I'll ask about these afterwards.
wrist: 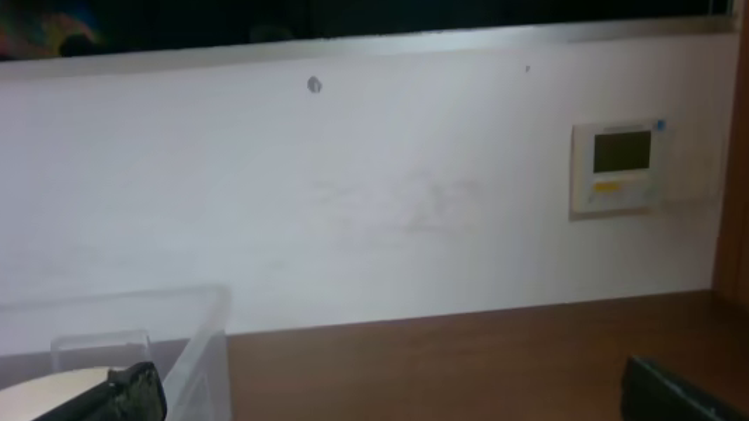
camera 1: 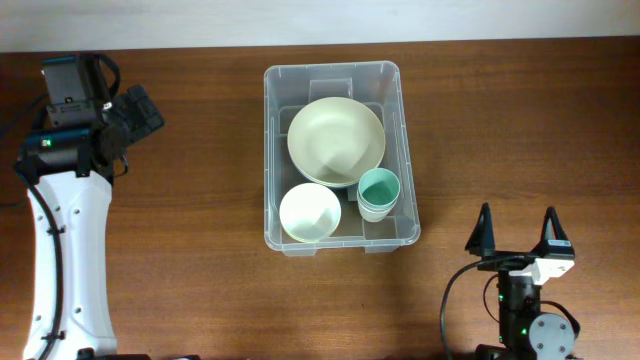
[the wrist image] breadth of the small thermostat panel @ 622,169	0.124 m
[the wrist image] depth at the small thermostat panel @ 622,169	0.615 m
